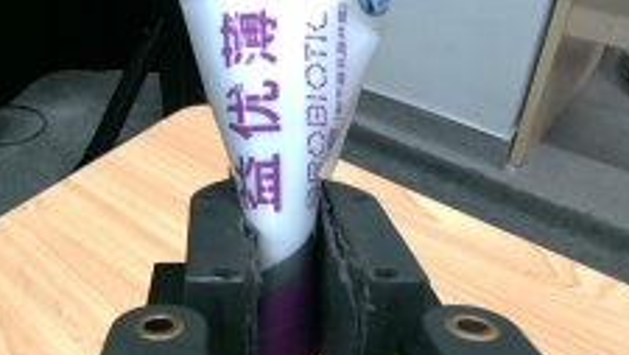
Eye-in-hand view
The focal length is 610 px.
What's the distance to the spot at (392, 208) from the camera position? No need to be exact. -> About 40 cm
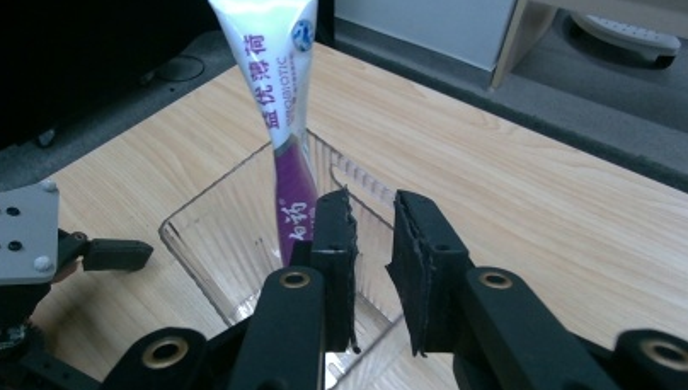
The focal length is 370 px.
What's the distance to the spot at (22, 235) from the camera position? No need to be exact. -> About 15 cm
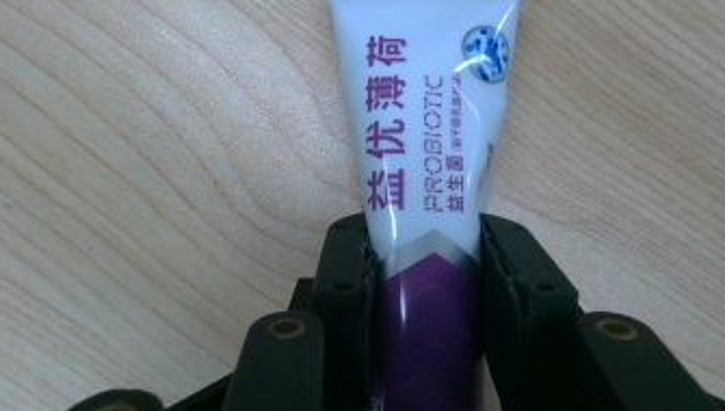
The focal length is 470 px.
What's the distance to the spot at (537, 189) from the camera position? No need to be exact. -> About 11 cm
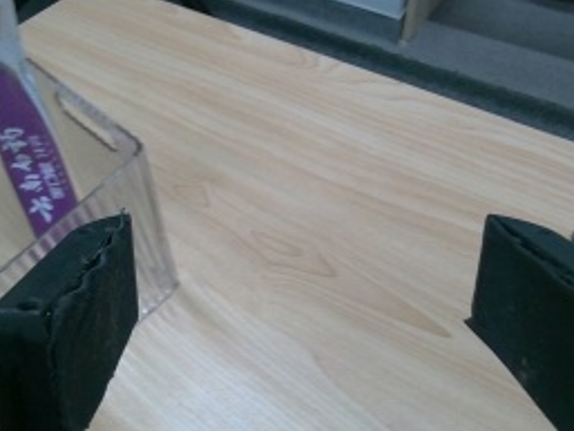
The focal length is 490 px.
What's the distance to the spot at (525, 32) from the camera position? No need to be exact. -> About 144 cm
